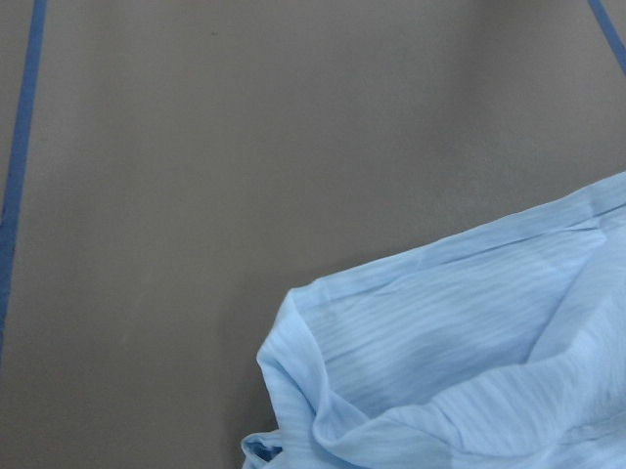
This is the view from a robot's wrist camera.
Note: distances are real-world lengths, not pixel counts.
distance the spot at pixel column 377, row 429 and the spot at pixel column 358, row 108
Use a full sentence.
The vector from the spot at pixel column 377, row 429 to the spot at pixel column 358, row 108 has a length of 19.0 cm.
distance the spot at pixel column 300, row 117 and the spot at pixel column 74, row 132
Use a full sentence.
The vector from the spot at pixel column 300, row 117 to the spot at pixel column 74, row 132 has a length of 13.9 cm.
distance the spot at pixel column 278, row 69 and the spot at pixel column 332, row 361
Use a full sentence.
The vector from the spot at pixel column 278, row 69 to the spot at pixel column 332, row 361 has a length of 19.1 cm.
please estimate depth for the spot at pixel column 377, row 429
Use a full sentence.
Measured from the camera, the spot at pixel column 377, row 429 is 19.7 cm away.
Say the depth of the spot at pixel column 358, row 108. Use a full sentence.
The estimated depth of the spot at pixel column 358, row 108 from the camera is 29.1 cm.
